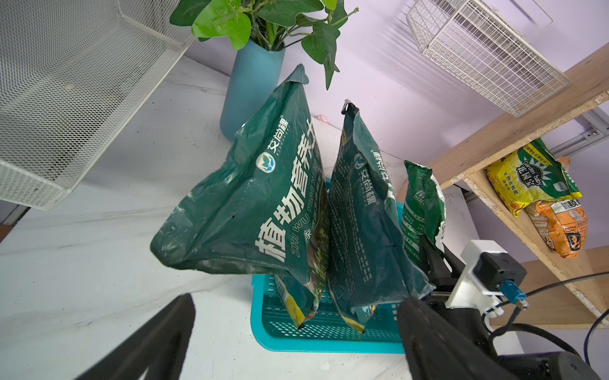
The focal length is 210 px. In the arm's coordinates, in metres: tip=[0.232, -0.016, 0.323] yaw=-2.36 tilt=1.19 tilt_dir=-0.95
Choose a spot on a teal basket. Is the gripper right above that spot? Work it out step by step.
Teal basket: pixel (324, 334)
Going straight down, the gripper lands at: (222, 354)
Error right in the image: about 0.124 m
Error up in the image: about 0.020 m
Image right, in the arm's axes = (cos(yaw), sin(yaw)) = (cos(-2.36), sin(-2.36)) = (-0.710, -0.704)
Image up, in the arm's axes = (-sin(yaw), cos(yaw)) = (0.704, -0.710)
Move = error right * image right + error up * image up = 0.124 * (-0.710, -0.704) + 0.020 * (0.704, -0.710) = (-0.074, -0.101) m
New position = tip + move = (0.232, -0.016) + (-0.074, -0.101) = (0.158, -0.117) m
Length of the move = sqrt((-0.074)^2 + (-0.101)^2) = 0.125 m
Lined up (within 0.02 m)? 0.125 >= 0.02, so no
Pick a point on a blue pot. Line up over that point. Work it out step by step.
Blue pot: pixel (257, 69)
Going straight down, the gripper lands at: (222, 354)
Error right in the image: about -0.049 m (as if seen from straight overhead; perspective puts the point's pixel right of the landing spot)
Error up in the image: about 0.341 m
Image right, in the arm's axes = (cos(yaw), sin(yaw)) = (cos(-2.36), sin(-2.36)) = (-0.710, -0.704)
Image up, in the arm's axes = (-sin(yaw), cos(yaw)) = (0.704, -0.710)
Move = error right * image right + error up * image up = -0.049 * (-0.710, -0.704) + 0.341 * (0.704, -0.710) = (0.275, -0.208) m
New position = tip + move = (0.232, -0.016) + (0.275, -0.208) = (0.507, -0.224) m
Length of the move = sqrt(0.275^2 + (-0.208)^2) = 0.345 m
Lined up before moving (within 0.02 m)? 0.345 >= 0.02, so no
